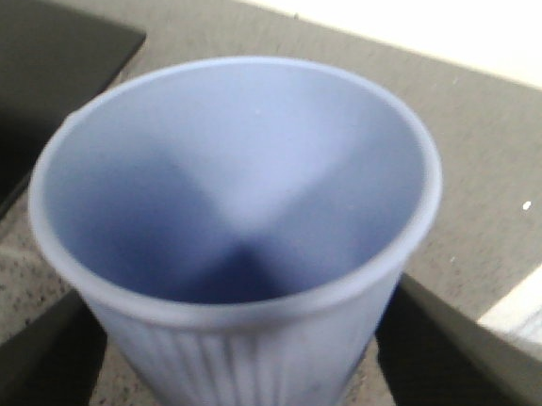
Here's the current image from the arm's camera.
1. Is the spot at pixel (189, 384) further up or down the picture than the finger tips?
Down
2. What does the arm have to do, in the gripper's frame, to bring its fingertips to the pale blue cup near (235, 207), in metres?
Left by 0.003 m, up by 0.018 m, forward by 0.022 m
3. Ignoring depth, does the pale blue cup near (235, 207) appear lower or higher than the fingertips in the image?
Higher
